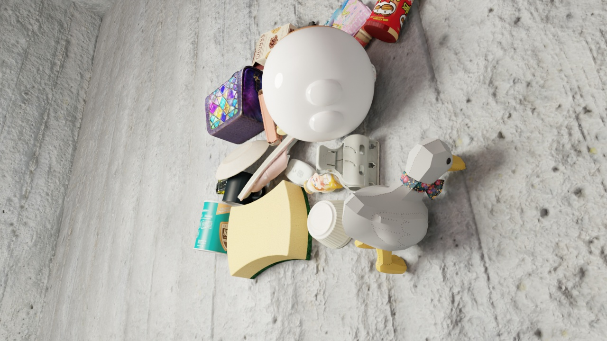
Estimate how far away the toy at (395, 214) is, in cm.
81.2
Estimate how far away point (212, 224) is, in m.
1.239
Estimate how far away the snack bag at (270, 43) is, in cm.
137.0
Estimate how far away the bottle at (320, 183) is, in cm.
104.4
